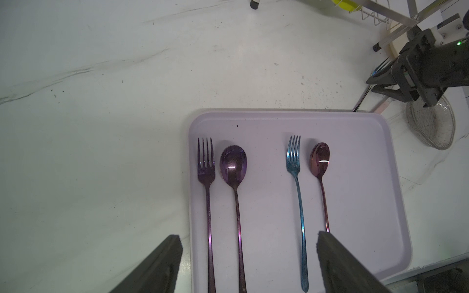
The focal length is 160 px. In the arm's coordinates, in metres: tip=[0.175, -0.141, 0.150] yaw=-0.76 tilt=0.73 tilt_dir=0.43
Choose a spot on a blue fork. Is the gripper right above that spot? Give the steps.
Blue fork: pixel (293, 144)
Where the gripper would land: (206, 206)
Offset right in the picture ≈ 0.142 m
Offset up in the picture ≈ 0.086 m
Picture right, in the arm's axes = (cos(yaw), sin(yaw)) = (cos(-0.76), sin(-0.76)) = (0.725, -0.689)
Picture up, in the arm's axes = (-sin(yaw), cos(yaw)) = (0.689, 0.725)
Move = offset right × picture right + offset up × picture up = 0.142 × (0.725, -0.689) + 0.086 × (0.689, 0.725) = (0.162, -0.035) m
Target = tip + move = (0.175, -0.141) + (0.162, -0.035) = (0.337, -0.176) m
Length of the move = √(0.162² + (-0.035)²) = 0.166 m
Lined up (within 0.02 m)? 0.166 ≥ 0.02, so no
